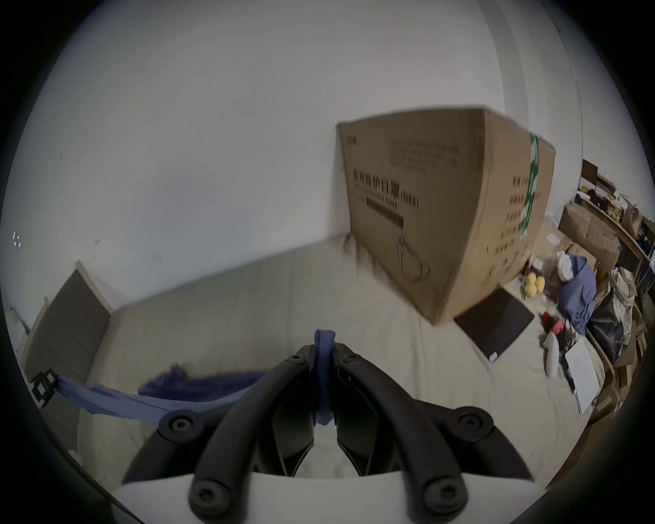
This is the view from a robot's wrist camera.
Assess if the spot at pixel x=349, y=133 is at a larger distance from the camera than the spot at pixel x=432, y=315.
yes
am i right that the spot at pixel x=287, y=344 is further from camera than the spot at pixel x=445, y=141
yes
How far away from the viewer does the spot at pixel x=255, y=360 sit? (Unit: inches)
16.6
depth from camera for the spot at pixel x=215, y=377
(Unit: inches)
14.8
Tell me the distance from the viewpoint to the spot at pixel x=209, y=149. (Unit: inches)
21.4
Can you estimate how far the spot at pixel x=445, y=141 is from the spot at pixel x=349, y=133? (Unit: inches)
15.1
